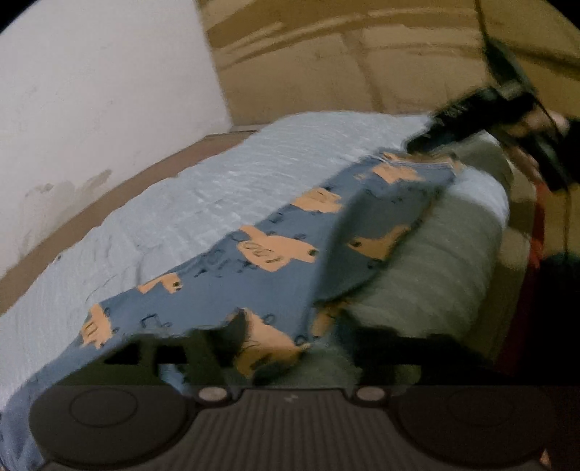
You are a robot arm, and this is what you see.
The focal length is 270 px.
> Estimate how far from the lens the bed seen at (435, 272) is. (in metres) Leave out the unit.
0.162
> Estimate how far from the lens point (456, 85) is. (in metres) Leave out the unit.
0.505
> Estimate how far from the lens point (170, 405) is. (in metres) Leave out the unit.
0.052
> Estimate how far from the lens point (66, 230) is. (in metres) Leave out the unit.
0.800
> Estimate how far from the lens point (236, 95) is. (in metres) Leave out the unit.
1.192
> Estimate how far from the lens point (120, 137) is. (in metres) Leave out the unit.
1.013
